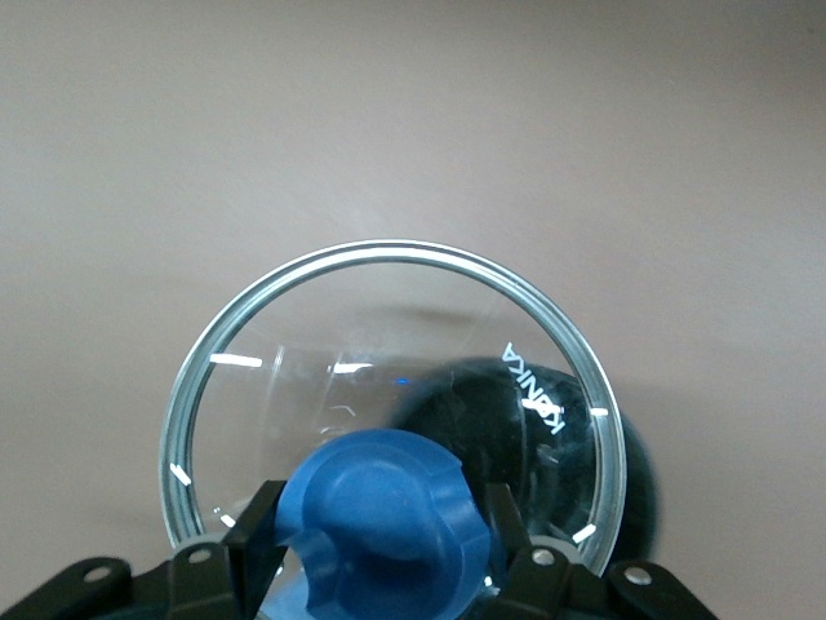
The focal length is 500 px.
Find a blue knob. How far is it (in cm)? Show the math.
Pixel: (380, 519)
Opposite edges: (275, 525), (485, 525)
Size in pixels = 485 - 275 = 210 px
Physical size ≈ 5.7 cm
Depth = focal length · physical size / size in pixels = 500 · 5.7 / 210 = 13.6 cm
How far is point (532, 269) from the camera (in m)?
0.351
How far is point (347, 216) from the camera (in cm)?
34.9
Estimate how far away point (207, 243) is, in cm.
35.0
